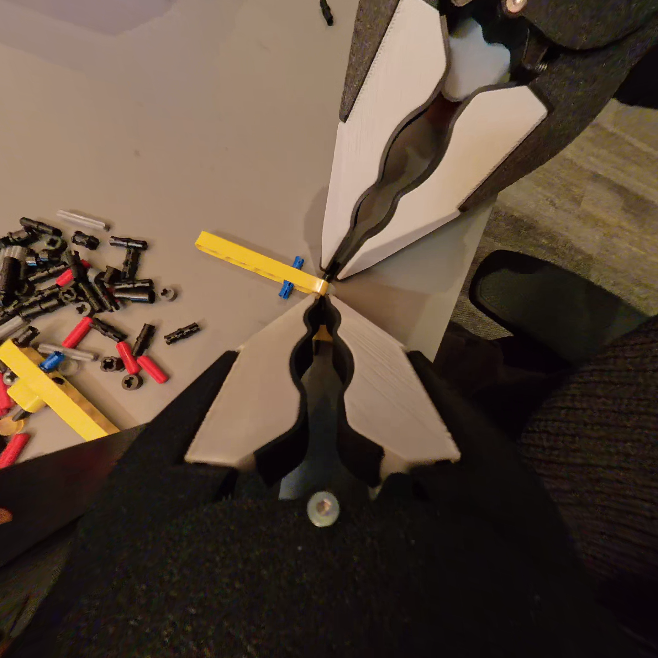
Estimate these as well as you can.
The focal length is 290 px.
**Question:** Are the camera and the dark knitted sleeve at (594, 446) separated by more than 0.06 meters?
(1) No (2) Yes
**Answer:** 2

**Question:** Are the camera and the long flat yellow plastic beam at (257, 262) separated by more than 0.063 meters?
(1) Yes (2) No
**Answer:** 1

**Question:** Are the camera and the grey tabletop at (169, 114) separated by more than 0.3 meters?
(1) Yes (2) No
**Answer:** 2

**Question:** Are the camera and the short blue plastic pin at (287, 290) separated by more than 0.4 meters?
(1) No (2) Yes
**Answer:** 1

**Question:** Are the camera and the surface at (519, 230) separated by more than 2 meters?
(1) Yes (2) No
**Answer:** 2

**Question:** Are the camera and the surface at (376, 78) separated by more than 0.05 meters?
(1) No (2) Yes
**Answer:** 2

